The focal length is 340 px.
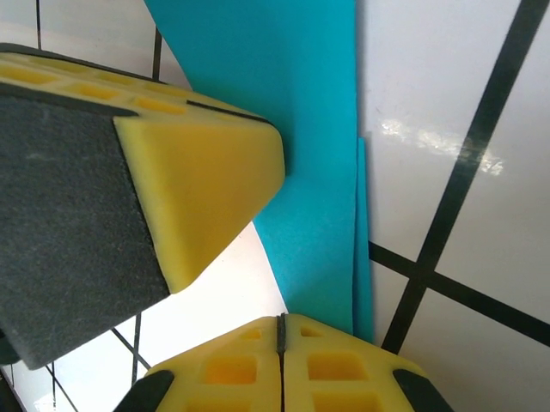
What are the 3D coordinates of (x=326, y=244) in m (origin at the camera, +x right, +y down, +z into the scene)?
(0.013, 0.008, 0.083)

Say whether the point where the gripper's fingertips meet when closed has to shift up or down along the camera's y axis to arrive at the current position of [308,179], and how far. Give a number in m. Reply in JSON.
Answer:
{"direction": "up", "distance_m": 0.042}

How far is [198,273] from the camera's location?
0.068m

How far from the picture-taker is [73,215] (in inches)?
2.22

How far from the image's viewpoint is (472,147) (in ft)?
0.205

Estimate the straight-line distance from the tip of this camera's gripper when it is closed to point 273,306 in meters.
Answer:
0.010

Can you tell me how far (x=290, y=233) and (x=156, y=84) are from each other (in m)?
0.052

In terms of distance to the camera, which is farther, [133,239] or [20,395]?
[20,395]

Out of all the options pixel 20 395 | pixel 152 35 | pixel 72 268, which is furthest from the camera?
pixel 20 395

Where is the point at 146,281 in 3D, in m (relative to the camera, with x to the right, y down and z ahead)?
(-0.025, 0.014, 0.065)

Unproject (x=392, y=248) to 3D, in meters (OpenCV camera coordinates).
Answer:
(0.026, 0.009, 0.075)

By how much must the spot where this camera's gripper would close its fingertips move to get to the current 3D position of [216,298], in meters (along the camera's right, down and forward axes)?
(-0.022, -0.004, 0.024)

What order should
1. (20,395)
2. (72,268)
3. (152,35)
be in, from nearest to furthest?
(72,268) < (152,35) < (20,395)

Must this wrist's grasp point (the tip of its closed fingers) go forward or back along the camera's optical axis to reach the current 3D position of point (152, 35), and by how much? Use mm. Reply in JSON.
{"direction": "forward", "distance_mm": 20}

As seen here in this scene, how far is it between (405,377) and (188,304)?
0.286ft

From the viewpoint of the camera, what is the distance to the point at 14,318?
0.200 feet

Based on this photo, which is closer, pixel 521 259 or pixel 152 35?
pixel 521 259

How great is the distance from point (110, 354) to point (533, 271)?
0.191m

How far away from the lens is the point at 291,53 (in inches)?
3.11

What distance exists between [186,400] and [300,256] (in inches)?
1.71

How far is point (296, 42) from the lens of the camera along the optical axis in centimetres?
7.8

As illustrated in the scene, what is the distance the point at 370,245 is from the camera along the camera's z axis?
0.078 meters

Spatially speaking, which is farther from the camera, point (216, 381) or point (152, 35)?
point (152, 35)

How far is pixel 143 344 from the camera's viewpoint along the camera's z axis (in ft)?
0.508

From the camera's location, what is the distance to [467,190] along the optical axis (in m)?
0.064

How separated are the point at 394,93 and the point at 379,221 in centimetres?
2.8

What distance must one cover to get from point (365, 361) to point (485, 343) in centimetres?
2.4
